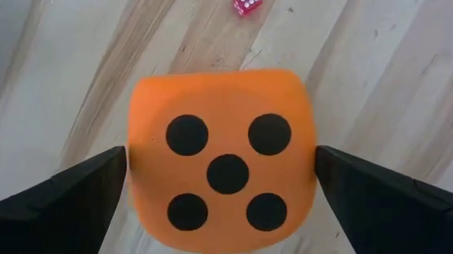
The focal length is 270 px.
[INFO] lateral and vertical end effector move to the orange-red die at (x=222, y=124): Left by 0.1 cm / up by 1.4 cm.
